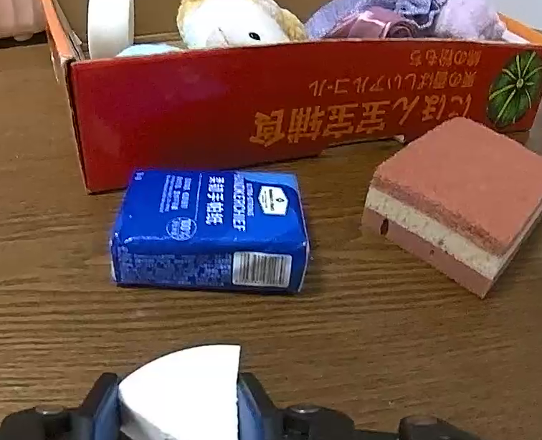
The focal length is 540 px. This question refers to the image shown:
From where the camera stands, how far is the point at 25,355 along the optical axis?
0.575ft

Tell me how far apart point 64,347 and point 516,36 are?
0.372m

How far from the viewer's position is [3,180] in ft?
0.858

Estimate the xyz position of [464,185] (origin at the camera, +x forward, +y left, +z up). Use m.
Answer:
(0.234, -0.089, 0.017)

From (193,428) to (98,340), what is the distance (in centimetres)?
7.3

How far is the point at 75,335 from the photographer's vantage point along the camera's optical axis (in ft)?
0.608

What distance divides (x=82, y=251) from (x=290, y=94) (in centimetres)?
12.8

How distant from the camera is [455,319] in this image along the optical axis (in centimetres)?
21.2

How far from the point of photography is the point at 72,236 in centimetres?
23.1

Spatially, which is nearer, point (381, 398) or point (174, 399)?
point (174, 399)

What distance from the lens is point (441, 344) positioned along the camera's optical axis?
0.201 meters

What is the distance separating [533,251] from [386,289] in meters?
0.096

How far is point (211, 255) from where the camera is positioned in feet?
0.653

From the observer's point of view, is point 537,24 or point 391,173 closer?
point 391,173

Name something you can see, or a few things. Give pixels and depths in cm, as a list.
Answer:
- red cardboard box (297, 113): 27.7 cm

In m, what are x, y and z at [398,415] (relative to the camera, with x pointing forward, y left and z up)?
(0.173, -0.046, -0.066)

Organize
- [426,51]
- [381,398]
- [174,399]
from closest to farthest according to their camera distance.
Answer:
[174,399] → [381,398] → [426,51]

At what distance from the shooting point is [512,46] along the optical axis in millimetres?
312
